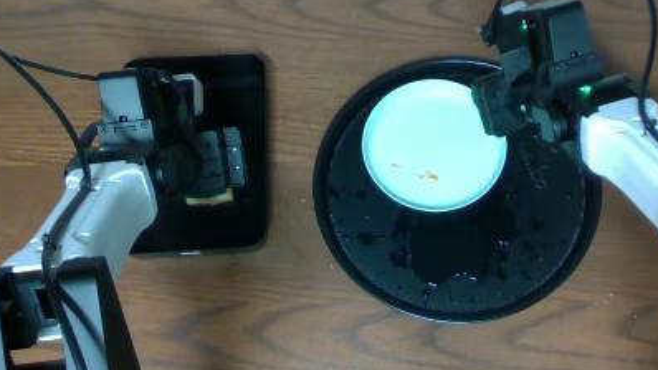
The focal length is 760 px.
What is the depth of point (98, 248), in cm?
52.0
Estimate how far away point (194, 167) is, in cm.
81.6
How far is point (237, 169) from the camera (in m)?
0.850
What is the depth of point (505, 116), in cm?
83.6
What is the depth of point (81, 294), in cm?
46.1
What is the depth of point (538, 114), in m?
0.770
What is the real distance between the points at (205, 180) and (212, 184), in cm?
0.8
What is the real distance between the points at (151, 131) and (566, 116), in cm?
38.4
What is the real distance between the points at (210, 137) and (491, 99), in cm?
31.1
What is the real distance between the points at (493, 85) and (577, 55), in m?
0.133
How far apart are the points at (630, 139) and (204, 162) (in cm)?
45.8
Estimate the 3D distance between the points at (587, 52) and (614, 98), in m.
0.075
